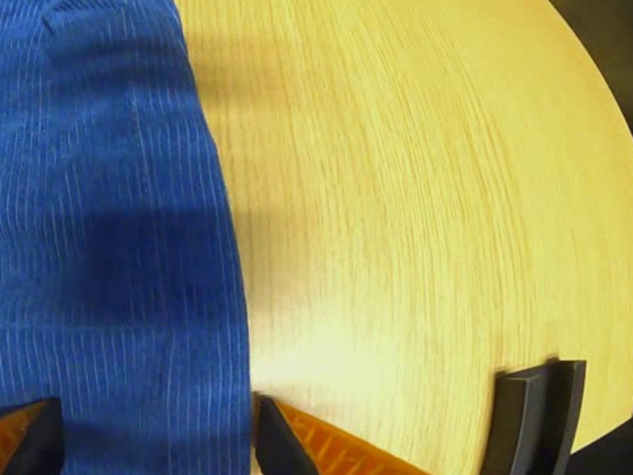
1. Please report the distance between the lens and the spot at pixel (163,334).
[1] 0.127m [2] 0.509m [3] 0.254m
1
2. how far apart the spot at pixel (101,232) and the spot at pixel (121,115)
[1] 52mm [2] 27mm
1
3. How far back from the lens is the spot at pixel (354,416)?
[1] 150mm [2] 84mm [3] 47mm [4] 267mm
1
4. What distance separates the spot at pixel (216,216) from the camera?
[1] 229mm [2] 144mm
2
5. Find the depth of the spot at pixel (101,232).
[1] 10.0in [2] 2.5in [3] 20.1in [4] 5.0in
4
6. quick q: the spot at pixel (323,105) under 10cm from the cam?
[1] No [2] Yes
1
